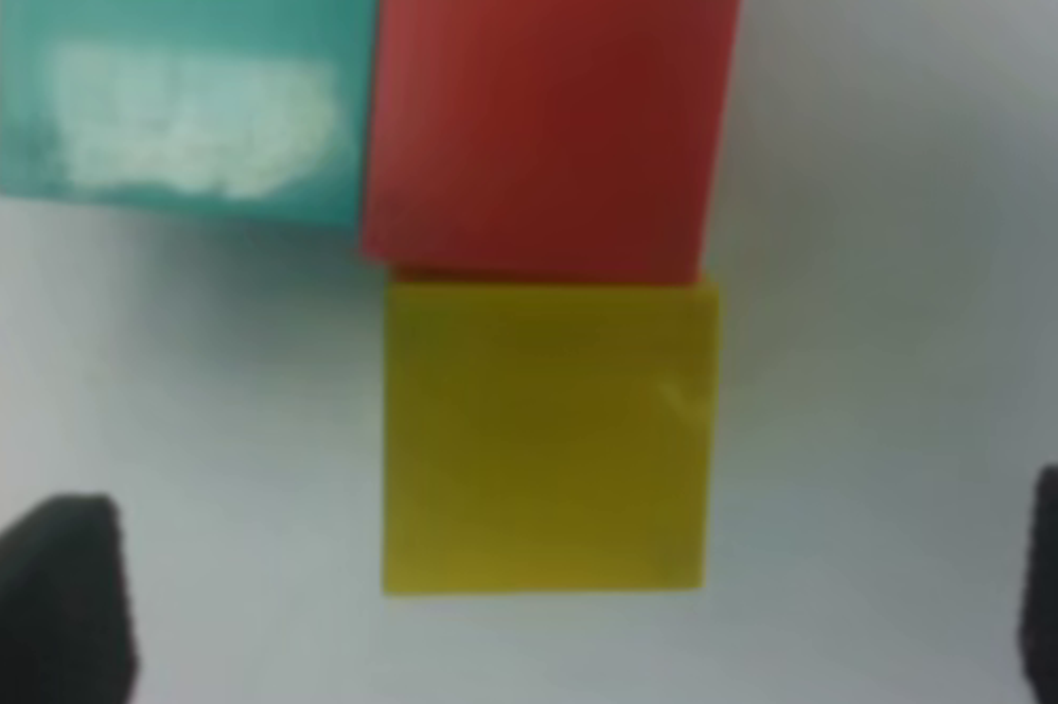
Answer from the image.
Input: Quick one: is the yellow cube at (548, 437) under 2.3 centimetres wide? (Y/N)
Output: N.
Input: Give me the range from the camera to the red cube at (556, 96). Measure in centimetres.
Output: Looks like 14.7 centimetres.
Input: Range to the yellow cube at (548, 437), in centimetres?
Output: Estimated at 15.6 centimetres.
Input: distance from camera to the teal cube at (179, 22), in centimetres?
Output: 14.3 centimetres, roughly.
